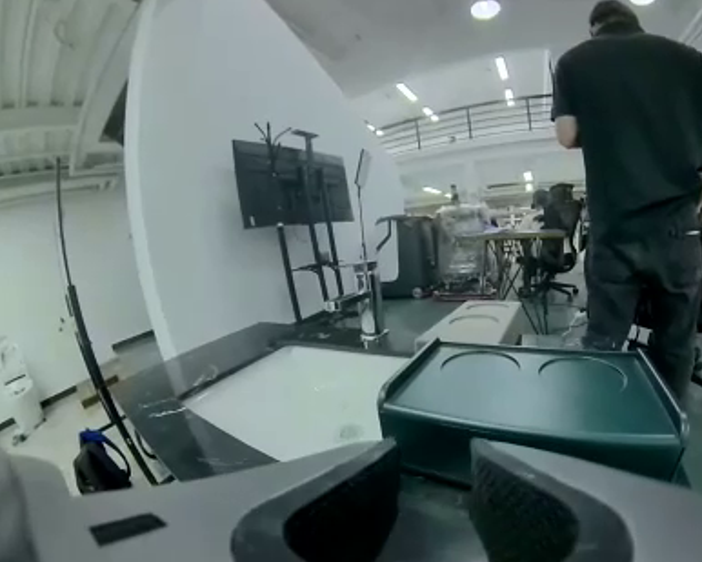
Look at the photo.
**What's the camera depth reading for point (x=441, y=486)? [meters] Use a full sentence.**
The camera depth at point (x=441, y=486) is 0.19 metres.

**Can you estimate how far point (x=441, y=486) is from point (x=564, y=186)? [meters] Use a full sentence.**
Point (x=441, y=486) lies at a distance from point (x=564, y=186) of about 2.64 metres.

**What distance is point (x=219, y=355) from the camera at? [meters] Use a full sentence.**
As far as I can tell, point (x=219, y=355) is 0.69 metres from the camera.

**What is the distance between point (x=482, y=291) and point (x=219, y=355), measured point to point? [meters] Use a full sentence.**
The segment joining point (x=482, y=291) and point (x=219, y=355) has a length of 2.59 metres.

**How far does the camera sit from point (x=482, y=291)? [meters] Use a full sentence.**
Along the camera's viewing axis, point (x=482, y=291) is 2.64 metres out.

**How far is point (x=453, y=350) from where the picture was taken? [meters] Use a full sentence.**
The camera sees point (x=453, y=350) at a depth of 0.30 metres.

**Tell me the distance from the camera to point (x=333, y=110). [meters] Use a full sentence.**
From the lens, point (x=333, y=110) is about 2.93 metres away.

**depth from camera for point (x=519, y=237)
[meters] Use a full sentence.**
The camera sees point (x=519, y=237) at a depth of 1.23 metres.

